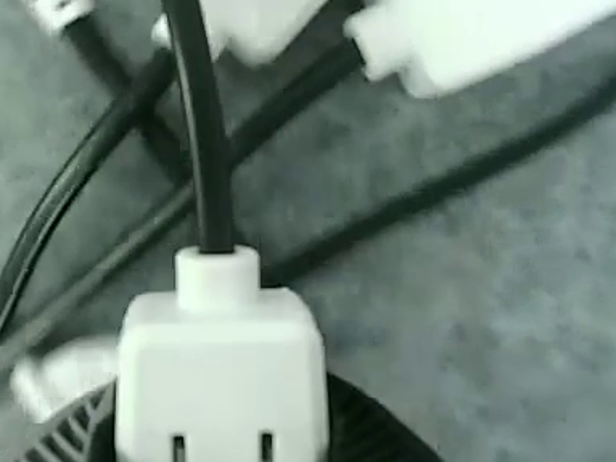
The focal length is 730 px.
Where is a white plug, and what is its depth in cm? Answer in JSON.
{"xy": [222, 396], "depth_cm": 10.0}
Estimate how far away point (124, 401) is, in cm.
10.1
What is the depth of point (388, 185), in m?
0.145
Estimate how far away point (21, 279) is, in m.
0.142
